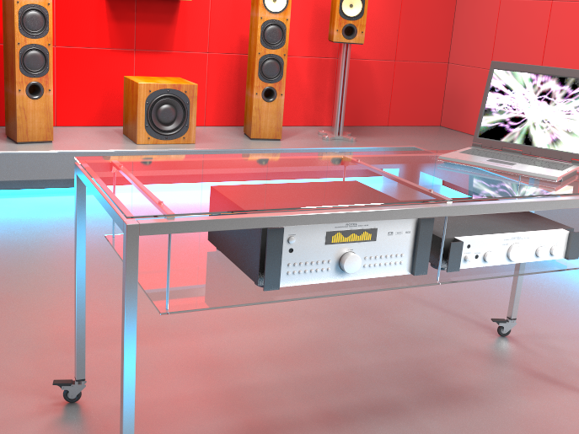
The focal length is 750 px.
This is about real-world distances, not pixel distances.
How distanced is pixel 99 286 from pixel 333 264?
1459 mm

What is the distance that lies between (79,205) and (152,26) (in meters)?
3.17

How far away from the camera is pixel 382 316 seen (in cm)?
281

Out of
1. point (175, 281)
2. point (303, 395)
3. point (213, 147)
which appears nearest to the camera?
point (175, 281)

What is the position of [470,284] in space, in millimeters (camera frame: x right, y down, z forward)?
(778, 289, 3225)

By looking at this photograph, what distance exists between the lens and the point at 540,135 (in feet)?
7.42

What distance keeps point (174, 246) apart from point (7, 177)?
2.35m

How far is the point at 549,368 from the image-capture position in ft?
8.19

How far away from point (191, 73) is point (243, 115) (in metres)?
0.49

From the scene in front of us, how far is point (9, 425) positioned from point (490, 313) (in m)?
1.81

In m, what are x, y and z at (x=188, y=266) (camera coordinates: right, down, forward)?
(-0.24, 0.12, 1.78)

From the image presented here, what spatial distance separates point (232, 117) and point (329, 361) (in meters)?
3.09

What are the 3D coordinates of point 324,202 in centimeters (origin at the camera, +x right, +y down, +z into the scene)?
(8, -3, 162)

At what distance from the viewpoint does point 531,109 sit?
2284mm

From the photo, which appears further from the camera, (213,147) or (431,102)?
(431,102)

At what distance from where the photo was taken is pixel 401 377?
2.35 meters

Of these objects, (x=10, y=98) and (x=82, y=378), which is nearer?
(x=82, y=378)

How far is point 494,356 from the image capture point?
2551mm

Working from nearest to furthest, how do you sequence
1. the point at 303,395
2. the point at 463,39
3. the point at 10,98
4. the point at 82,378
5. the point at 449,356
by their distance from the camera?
1. the point at 82,378
2. the point at 303,395
3. the point at 449,356
4. the point at 10,98
5. the point at 463,39

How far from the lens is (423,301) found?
2993 mm

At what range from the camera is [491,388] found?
2.33m

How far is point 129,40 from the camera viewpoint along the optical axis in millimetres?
4773

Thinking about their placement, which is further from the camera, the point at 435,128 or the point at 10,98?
the point at 435,128
